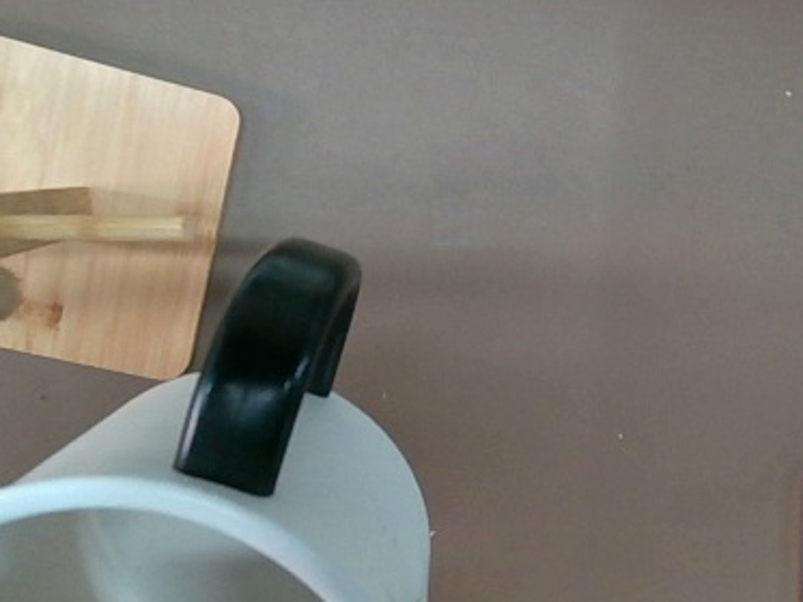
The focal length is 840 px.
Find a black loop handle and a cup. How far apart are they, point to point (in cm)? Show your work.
Black loop handle: at (280, 336), depth ≈ 12.2 cm
Cup: at (128, 590), depth ≈ 20.3 cm
Gap across the image ≈ 8.3 cm
Depth gap = 20.3 - 12.2 = 8.1 cm
Straight-line distance = sqrt(gap across the image^2 + depth gap^2) = sqrt(8.3^2 + 8.1^2) = 11.6 cm
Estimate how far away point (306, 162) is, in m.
0.467
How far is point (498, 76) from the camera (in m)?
0.473
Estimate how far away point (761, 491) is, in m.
0.553
